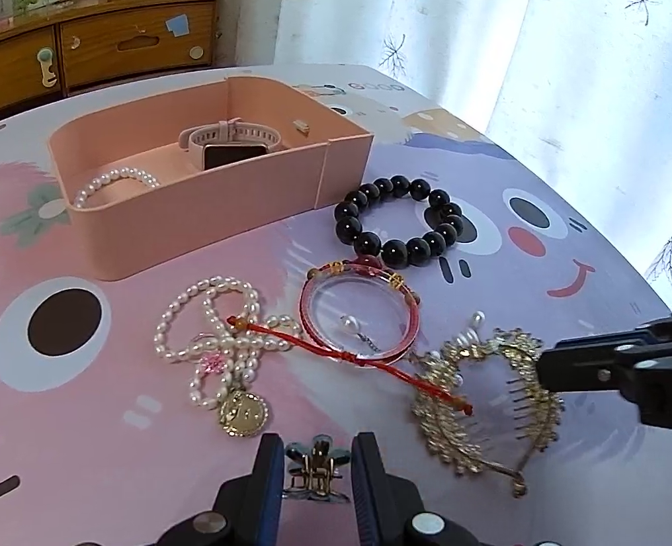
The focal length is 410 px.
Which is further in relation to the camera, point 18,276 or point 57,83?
point 57,83

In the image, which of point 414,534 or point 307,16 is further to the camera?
point 307,16

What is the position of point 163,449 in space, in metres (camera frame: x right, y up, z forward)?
(-0.066, -0.066, 0.134)

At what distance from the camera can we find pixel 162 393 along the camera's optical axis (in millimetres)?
151

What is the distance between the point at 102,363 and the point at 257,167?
12.2 cm

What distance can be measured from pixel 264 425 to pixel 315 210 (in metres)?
0.15

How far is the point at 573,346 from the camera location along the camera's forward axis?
5.99 inches

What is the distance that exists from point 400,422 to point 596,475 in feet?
0.38

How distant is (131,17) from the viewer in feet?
2.10

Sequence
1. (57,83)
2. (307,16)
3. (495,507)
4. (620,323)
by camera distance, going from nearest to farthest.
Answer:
1. (495,507)
2. (620,323)
3. (307,16)
4. (57,83)

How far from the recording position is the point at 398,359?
18.5cm

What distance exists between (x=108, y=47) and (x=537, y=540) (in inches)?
38.14

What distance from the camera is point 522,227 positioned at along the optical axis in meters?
0.30

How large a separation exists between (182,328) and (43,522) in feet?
0.35

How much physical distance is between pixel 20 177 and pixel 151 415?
0.24 metres

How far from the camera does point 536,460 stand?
0.16 m

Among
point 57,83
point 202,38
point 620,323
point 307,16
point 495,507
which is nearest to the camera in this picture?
point 495,507

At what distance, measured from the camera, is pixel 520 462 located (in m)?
0.16

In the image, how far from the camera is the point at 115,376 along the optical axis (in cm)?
15.1

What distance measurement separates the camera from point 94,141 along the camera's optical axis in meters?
0.24

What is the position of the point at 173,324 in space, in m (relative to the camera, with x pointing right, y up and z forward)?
(-0.075, -0.022, 0.176)

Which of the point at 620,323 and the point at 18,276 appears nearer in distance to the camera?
the point at 18,276

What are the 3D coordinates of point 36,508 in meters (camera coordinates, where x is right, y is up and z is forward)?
(-0.113, -0.083, 0.103)
